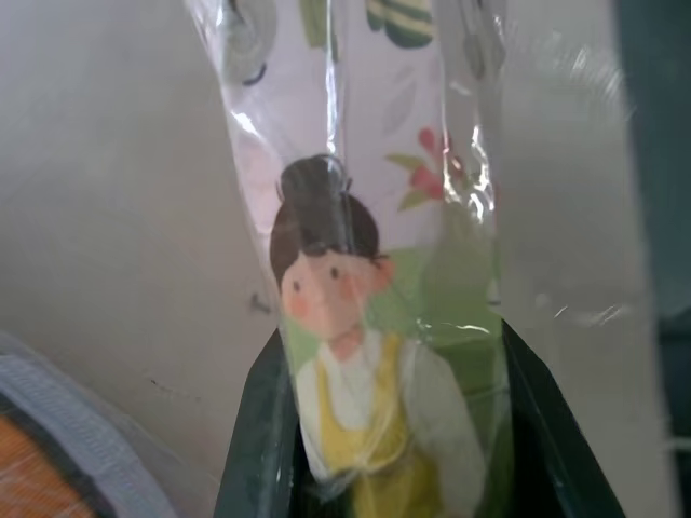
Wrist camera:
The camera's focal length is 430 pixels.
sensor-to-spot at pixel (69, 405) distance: 0.104 metres
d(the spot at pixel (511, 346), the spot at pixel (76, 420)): 0.101 metres
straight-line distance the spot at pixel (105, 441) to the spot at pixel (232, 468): 0.065 metres
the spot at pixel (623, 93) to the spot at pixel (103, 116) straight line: 0.249 metres
